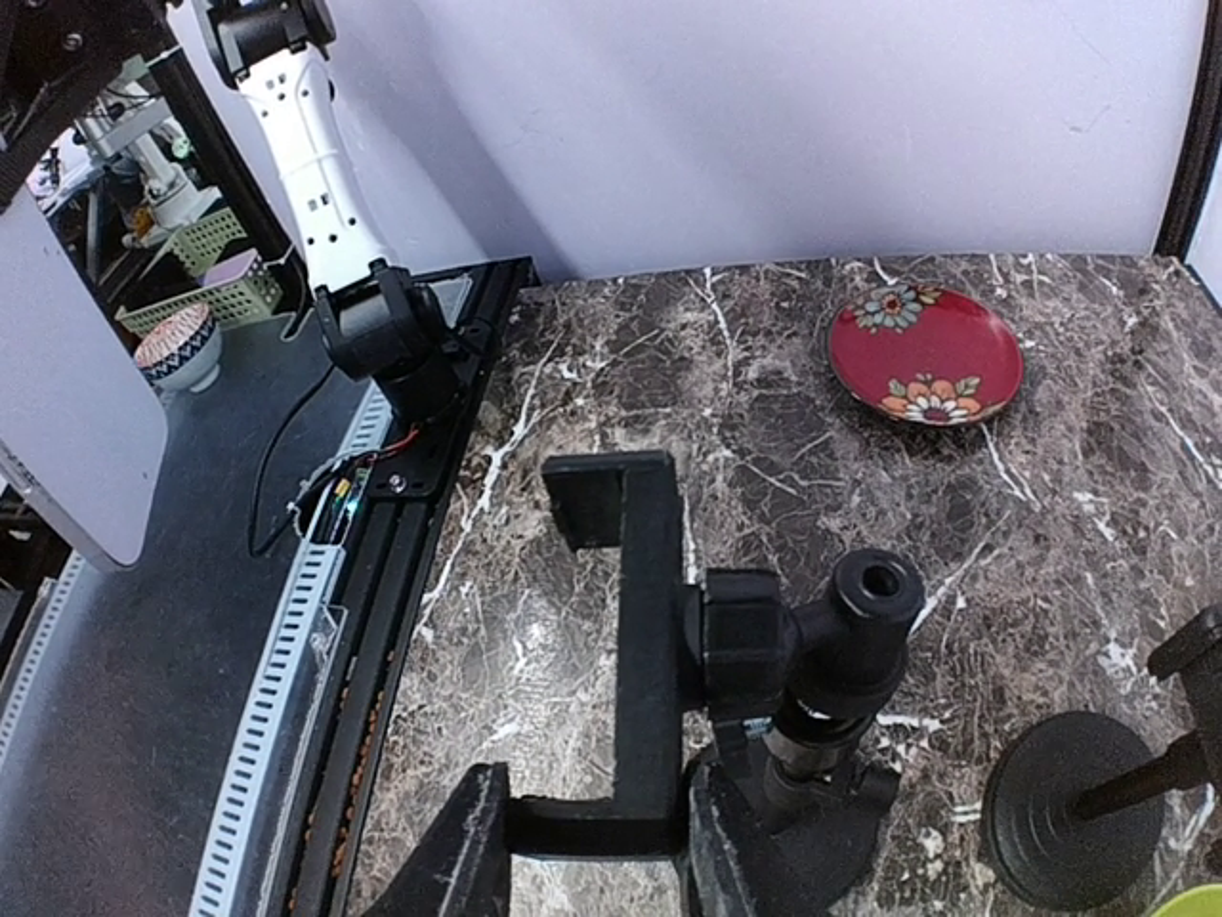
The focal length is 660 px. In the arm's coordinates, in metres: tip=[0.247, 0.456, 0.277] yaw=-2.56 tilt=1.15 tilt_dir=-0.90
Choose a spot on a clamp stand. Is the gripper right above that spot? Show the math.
Clamp stand: pixel (1072, 822)
Where the gripper would land: (595, 793)
Gap right in the image ≈ 0.196 m
Gap up in the image ≈ -0.011 m
Image right, in the arm's axes = (cos(yaw), sin(yaw)) = (cos(-2.56), sin(-2.56)) = (-0.836, -0.549)
Image up, in the arm's axes = (-sin(yaw), cos(yaw)) = (0.549, -0.836)
Move = gap right × image right + gap up × image up = 0.196 × (-0.836, -0.549) + (-0.011) × (0.549, -0.836) = (-0.170, -0.098) m
Target = tip + move = (0.247, 0.456) + (-0.170, -0.098) = (0.077, 0.358) m
Distance to move = √((-0.170)² + (-0.098)²) = 0.196 m
Lined up (within 0.02 m)? 0.196 ≥ 0.02, so no
